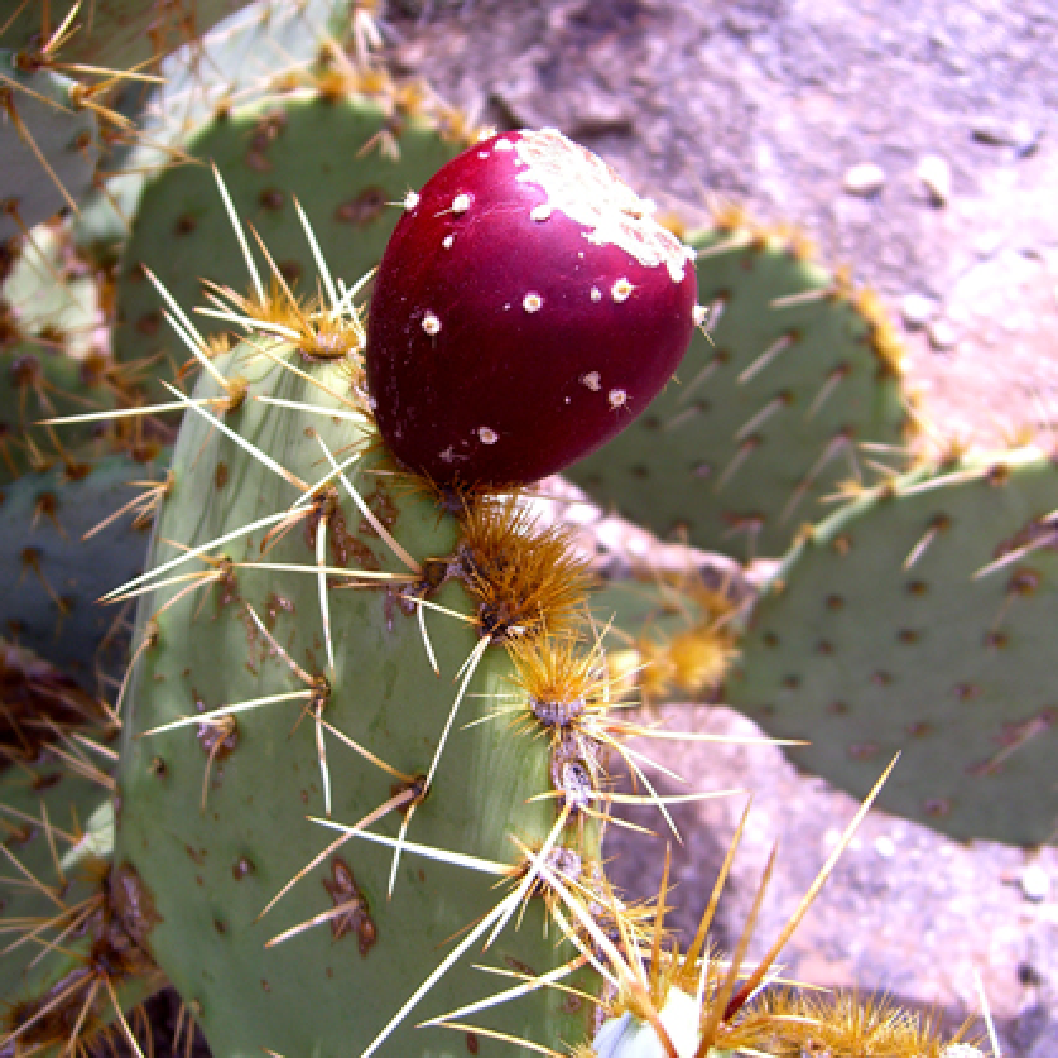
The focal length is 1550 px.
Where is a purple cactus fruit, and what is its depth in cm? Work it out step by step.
Location: (523, 314)
Opposite edges: (427, 475), (609, 167)
Size in pixels = √((609 − 427)² + (475 − 167)²) = 358 px
True size ≈ 4.9 cm
Distance = focal length × true size / size in pixels = 1550 × 4.9 / 358 = 21.2 cm
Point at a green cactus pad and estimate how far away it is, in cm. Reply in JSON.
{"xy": [1026, 652], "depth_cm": 40.1}
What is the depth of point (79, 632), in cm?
40.5
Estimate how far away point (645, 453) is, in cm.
50.2
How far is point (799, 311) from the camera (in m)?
0.451
